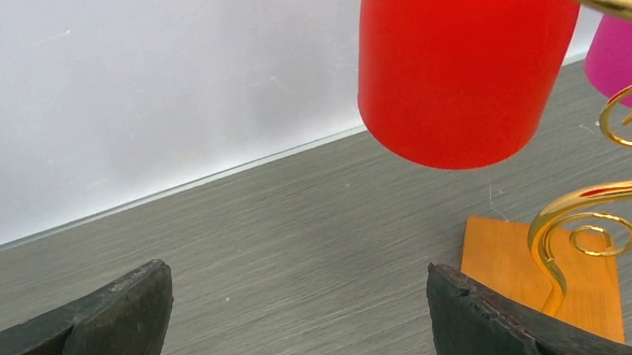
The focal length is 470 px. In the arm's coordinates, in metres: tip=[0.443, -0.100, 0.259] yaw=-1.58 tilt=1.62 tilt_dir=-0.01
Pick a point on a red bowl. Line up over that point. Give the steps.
Red bowl: pixel (458, 57)
Spot straight below the gripper: below the image
Gap right in the image ≈ 0.060 m
Gap up in the image ≈ 0.060 m
Image right, in the arm's axes = (cos(yaw), sin(yaw)) = (cos(-1.58), sin(-1.58)) = (-0.009, -1.000)
Image up, in the arm's axes = (-sin(yaw), cos(yaw)) = (1.000, -0.009)
Move = gap right × image right + gap up × image up = 0.060 × (-0.009, -1.000) + 0.060 × (1.000, -0.009) = (0.059, -0.061) m
New position = tip + move = (0.443, -0.100) + (0.059, -0.061) = (0.502, -0.161) m
Distance to move = √(0.059² + (-0.061)²) = 0.085 m
Lined up already (within 0.02 m)? 0.085 ≥ 0.02, so no
